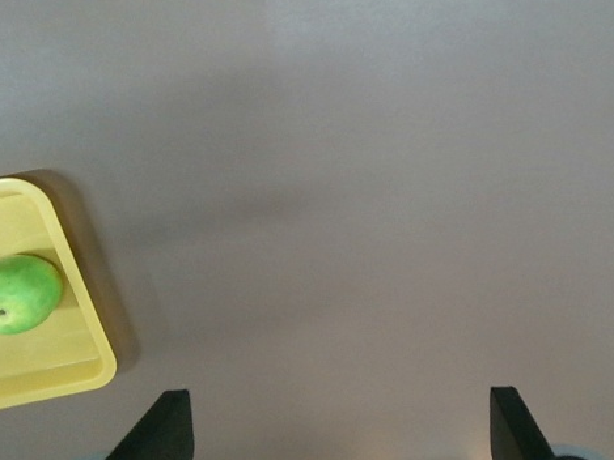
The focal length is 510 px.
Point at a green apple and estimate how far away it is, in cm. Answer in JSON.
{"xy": [15, 293], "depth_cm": 50.4}
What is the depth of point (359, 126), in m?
0.552
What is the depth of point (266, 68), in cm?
52.0
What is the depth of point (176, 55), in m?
0.506
